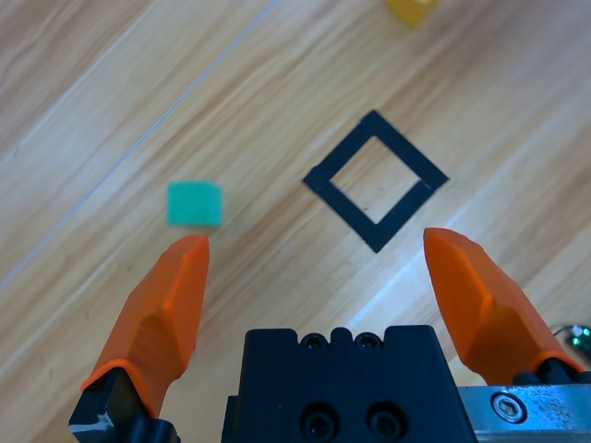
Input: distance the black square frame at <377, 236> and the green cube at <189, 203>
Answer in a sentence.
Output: It's about 18.0 centimeters.
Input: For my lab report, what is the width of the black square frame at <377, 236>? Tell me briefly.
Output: Approximately 10.0 centimeters.
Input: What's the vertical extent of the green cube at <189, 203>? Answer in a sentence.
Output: It stands 4.1 centimeters high.
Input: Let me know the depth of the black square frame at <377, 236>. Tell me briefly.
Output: Approximately 35.3 centimeters.
